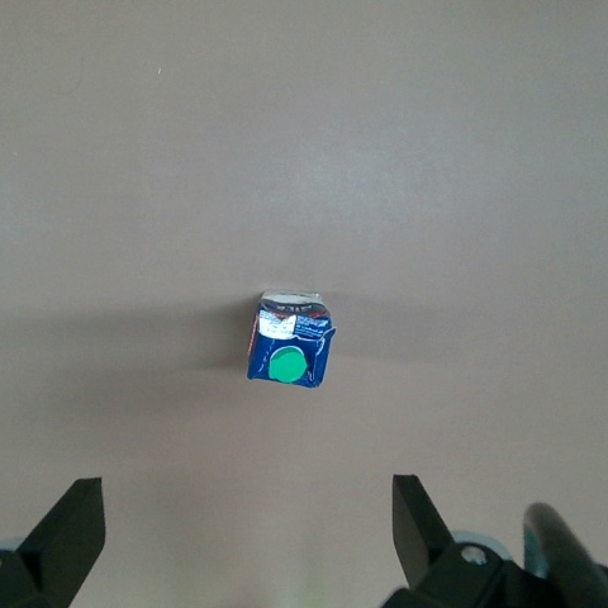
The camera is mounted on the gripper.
**Question:** How wide do my fingers need to spread to hold the green cap, in millimetres?
**Answer:** 34

**Question:** Give the depth of the green cap relative to the camera. (Unit: millimetres)
**Answer:** 433

**Question:** Estimate depth: the blue milk carton. (Unit: millimetres)
**Answer:** 432

